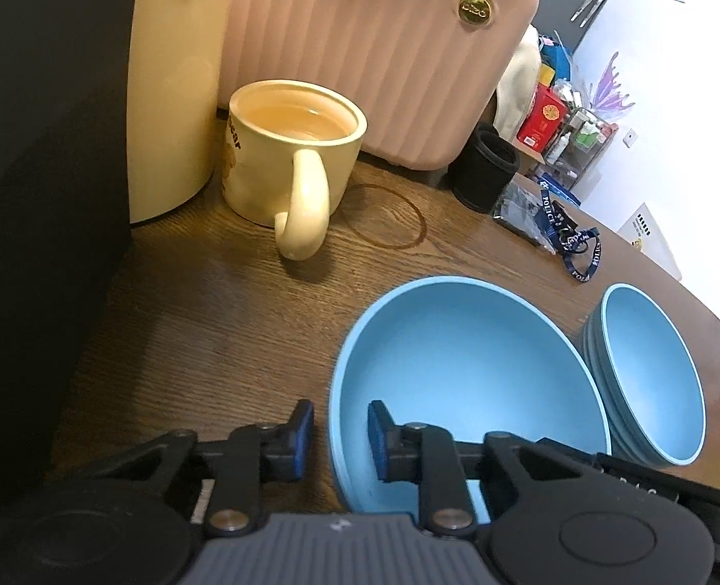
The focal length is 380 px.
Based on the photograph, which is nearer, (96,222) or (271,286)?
(96,222)

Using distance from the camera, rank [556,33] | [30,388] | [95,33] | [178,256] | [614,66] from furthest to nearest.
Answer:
[556,33] > [614,66] > [178,256] > [30,388] > [95,33]

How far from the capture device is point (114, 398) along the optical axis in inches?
6.57

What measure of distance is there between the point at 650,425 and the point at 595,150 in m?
1.920

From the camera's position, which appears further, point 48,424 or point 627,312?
point 627,312

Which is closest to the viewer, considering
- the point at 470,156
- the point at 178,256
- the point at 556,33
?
the point at 178,256

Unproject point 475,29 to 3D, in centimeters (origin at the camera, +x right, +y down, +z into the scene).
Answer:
(9.2, -20.5, 23.5)

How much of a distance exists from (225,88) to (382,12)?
15.7 centimetres

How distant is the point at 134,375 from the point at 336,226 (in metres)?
0.181

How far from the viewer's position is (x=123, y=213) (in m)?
0.199

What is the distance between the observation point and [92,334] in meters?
0.182

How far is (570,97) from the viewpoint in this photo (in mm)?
1544

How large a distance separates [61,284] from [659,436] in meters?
0.426

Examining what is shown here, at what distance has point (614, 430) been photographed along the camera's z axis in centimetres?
19.4

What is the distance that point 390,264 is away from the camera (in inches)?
11.19

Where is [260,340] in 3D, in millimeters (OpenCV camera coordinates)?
(-58, 27, 217)

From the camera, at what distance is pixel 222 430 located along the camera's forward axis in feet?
0.585

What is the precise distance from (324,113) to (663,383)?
369mm

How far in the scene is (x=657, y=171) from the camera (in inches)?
46.68

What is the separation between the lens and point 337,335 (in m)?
0.235

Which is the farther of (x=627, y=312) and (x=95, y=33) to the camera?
(x=627, y=312)

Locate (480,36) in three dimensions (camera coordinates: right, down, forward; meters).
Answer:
(0.096, -0.201, 0.239)

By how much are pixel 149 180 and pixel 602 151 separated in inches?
82.91
